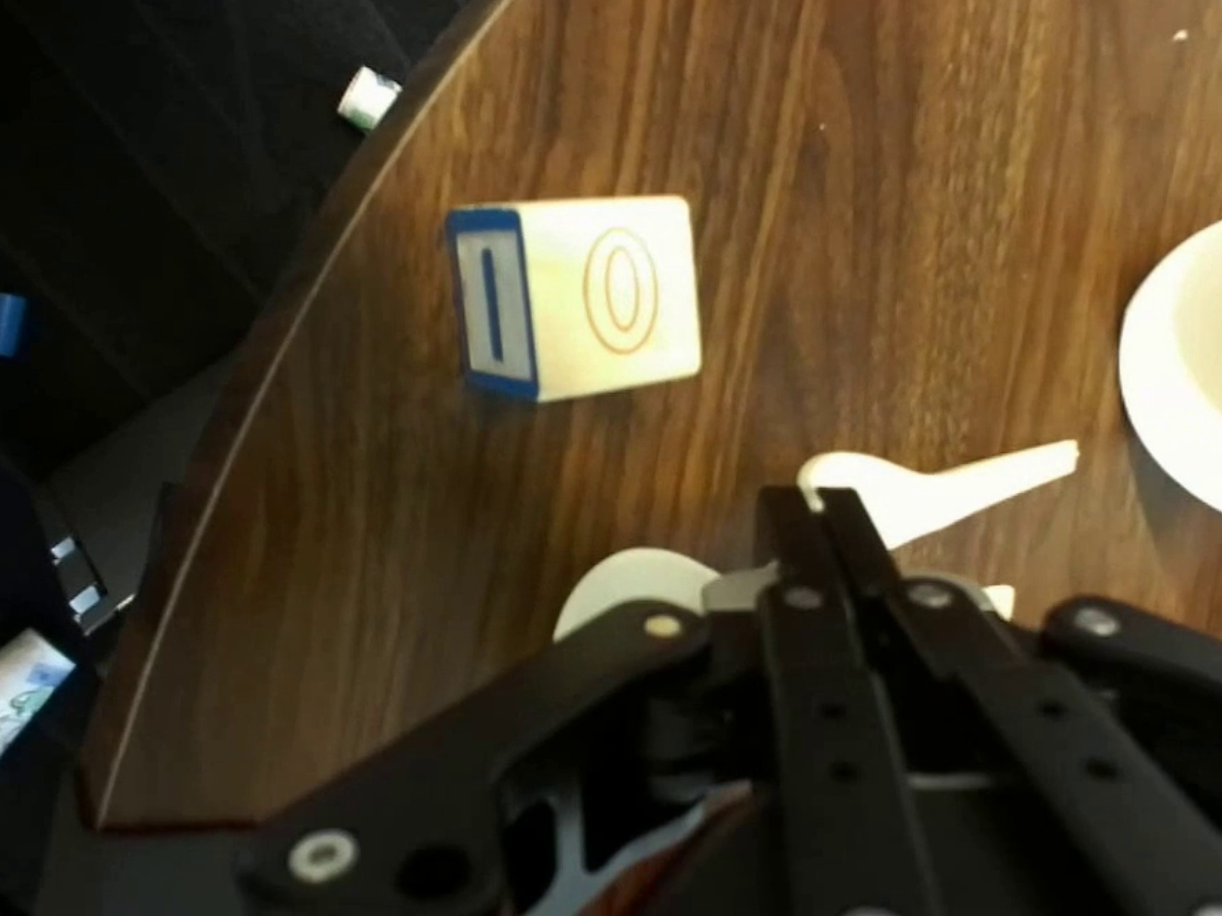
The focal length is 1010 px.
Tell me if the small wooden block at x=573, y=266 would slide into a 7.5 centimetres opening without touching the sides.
yes
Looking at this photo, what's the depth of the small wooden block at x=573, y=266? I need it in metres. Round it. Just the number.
0.16
